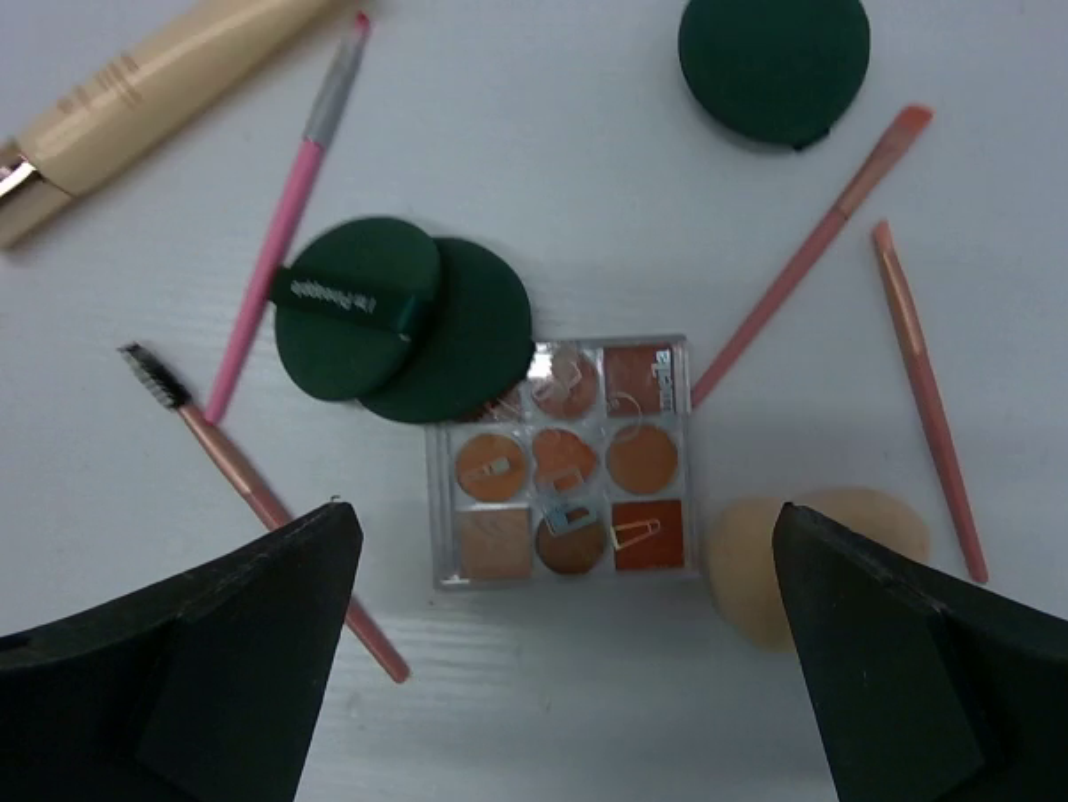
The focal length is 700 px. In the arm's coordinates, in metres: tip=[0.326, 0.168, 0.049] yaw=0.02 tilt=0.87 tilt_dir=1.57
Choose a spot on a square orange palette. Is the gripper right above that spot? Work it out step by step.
Square orange palette: at (561, 488)
Spot straight below the gripper: (562, 502)
Offset right in the image ≈ 0.000 m
Offset up in the image ≈ 0.004 m
Image right, in the arm's axes = (cos(yaw), sin(yaw)) = (cos(0.02), sin(0.02)) = (1.000, 0.020)
Image up, in the arm's axes = (-sin(yaw), cos(yaw)) = (-0.020, 1.000)
Move = offset right × image right + offset up × image up = 0.000 × (1.000, 0.020) + 0.004 × (-0.020, 1.000) = (0.000, 0.004) m
Goal = tip + move = (0.326, 0.168) + (0.000, 0.004) = (0.326, 0.172) m
Distance to move = √(0.000² + 0.004²) = 0.004 m
Lined up (within 0.02 m)? 0.004 < 0.02, so yes
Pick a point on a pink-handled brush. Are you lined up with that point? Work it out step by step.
Pink-handled brush: at (284, 204)
Spot straight below the gripper: (562, 502)
Offset right in the image ≈ -0.074 m
Offset up in the image ≈ 0.082 m
Image right, in the arm's axes = (cos(yaw), sin(yaw)) = (cos(0.02), sin(0.02)) = (1.000, 0.020)
Image up, in the arm's axes = (-sin(yaw), cos(yaw)) = (-0.020, 1.000)
Move = offset right × image right + offset up × image up = -0.074 × (1.000, 0.020) + 0.082 × (-0.020, 1.000) = (-0.076, 0.081) m
Goal = tip + move = (0.326, 0.168) + (-0.076, 0.081) = (0.250, 0.249) m
Distance to move = √((-0.076)² + 0.081²) = 0.111 m
Lined up (within 0.02 m)? 0.111 ≥ 0.02, so no
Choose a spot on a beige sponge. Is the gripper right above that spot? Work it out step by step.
Beige sponge: at (749, 568)
Spot straight below the gripper: (562, 502)
Offset right in the image ≈ 0.050 m
Offset up in the image ≈ -0.018 m
Image right, in the arm's axes = (cos(yaw), sin(yaw)) = (cos(0.02), sin(0.02)) = (1.000, 0.020)
Image up, in the arm's axes = (-sin(yaw), cos(yaw)) = (-0.020, 1.000)
Move = offset right × image right + offset up × image up = 0.050 × (1.000, 0.020) + (-0.018) × (-0.020, 1.000) = (0.050, -0.017) m
Goal = tip + move = (0.326, 0.168) + (0.050, -0.017) = (0.376, 0.151) m
Distance to move = √(0.050² + (-0.017)²) = 0.053 m
Lined up (within 0.02 m)? 0.053 ≥ 0.02, so no
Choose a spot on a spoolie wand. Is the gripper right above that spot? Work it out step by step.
Spoolie wand: at (249, 497)
Spot straight below the gripper: (562, 502)
Offset right in the image ≈ -0.085 m
Offset up in the image ≈ 0.003 m
Image right, in the arm's axes = (cos(yaw), sin(yaw)) = (cos(0.02), sin(0.02)) = (1.000, 0.020)
Image up, in the arm's axes = (-sin(yaw), cos(yaw)) = (-0.020, 1.000)
Move = offset right × image right + offset up × image up = -0.085 × (1.000, 0.020) + 0.003 × (-0.020, 1.000) = (-0.085, 0.001) m
Goal = tip + move = (0.326, 0.168) + (-0.085, 0.001) = (0.241, 0.169) m
Distance to move = √((-0.085)² + 0.001²) = 0.085 m
Lined up (within 0.02 m)? 0.085 ≥ 0.02, so no
